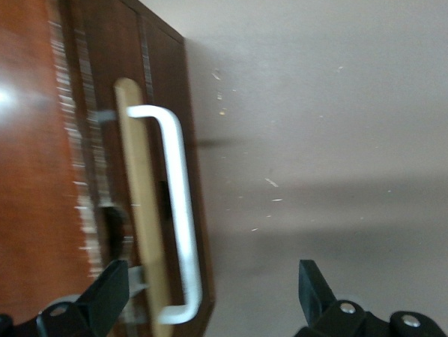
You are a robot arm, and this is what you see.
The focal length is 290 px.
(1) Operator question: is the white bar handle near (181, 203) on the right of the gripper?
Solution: no
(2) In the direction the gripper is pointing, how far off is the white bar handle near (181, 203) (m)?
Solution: About 0.042 metres.
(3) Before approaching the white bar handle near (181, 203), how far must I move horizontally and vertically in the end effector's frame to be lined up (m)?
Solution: Left 0.025 metres and up 0.029 metres.
